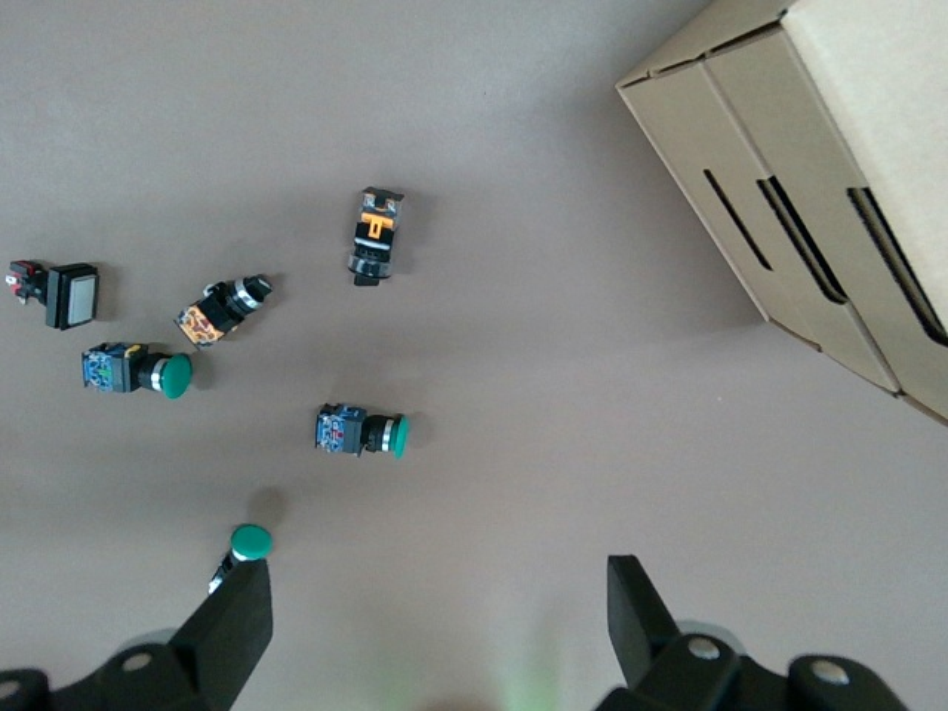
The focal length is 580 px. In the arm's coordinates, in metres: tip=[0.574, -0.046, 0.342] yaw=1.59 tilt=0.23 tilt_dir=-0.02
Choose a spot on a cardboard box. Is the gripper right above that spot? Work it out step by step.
Cardboard box: pixel (765, 107)
Where the gripper would land: (462, 292)
Error right in the image ≈ 0.142 m
Error up in the image ≈ 0.130 m
Image right, in the arm's axes = (cos(yaw), sin(yaw)) = (cos(1.59), sin(1.59)) = (-0.019, 1.000)
Image up, in the arm's axes = (-sin(yaw), cos(yaw)) = (-1.000, -0.019)
Move = error right × image right + error up × image up = 0.142 × (-0.019, 1.000) + 0.130 × (-1.000, -0.019) = (-0.133, 0.140) m
Target = tip + move = (0.574, -0.046) + (-0.133, 0.140) = (0.441, 0.094) m
Length of the move = √((-0.133)² + 0.140²) = 0.193 m
Lined up (within 0.02 m)? 0.193 ≥ 0.02, so no
